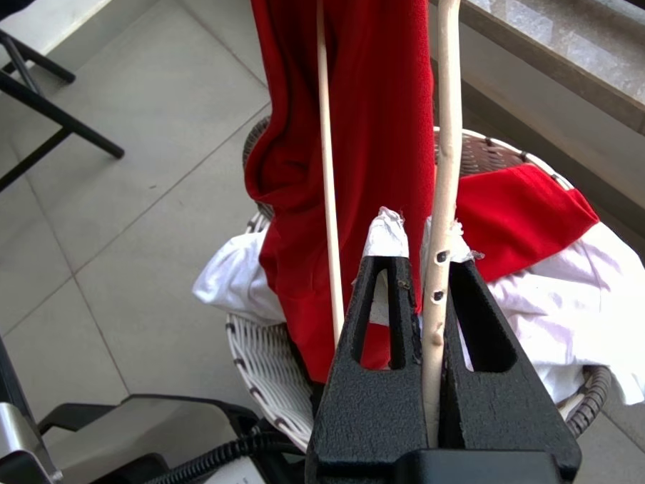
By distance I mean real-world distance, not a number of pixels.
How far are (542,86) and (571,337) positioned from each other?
0.42 meters

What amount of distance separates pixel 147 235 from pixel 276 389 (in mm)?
688

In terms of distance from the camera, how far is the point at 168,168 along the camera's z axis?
112.2cm

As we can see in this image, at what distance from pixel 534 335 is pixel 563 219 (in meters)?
0.10

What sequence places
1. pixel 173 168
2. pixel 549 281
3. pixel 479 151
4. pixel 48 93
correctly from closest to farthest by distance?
pixel 549 281 < pixel 479 151 < pixel 173 168 < pixel 48 93

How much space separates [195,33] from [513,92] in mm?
918

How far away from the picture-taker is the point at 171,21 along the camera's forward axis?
1.34 m

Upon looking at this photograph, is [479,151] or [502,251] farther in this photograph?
[479,151]

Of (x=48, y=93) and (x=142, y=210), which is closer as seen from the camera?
(x=142, y=210)

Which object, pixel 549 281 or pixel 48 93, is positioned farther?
pixel 48 93

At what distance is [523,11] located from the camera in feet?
1.89

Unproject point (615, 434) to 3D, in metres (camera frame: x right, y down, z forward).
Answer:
(0.406, 0.268, 0.595)

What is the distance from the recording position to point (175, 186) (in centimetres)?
109.2

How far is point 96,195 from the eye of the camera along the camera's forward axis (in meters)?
1.18

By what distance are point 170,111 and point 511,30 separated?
878mm

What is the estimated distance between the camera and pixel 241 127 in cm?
108.9

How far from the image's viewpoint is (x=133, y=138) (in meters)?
1.21

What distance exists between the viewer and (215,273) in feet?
1.70

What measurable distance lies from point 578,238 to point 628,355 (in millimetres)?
97

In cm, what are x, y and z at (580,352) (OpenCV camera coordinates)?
(19.0, 8.2, 32.1)

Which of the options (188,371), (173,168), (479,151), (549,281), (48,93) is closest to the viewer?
(549,281)

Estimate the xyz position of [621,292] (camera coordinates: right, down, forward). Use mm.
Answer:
(232, 39, 334)

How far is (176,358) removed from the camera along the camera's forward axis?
0.92m
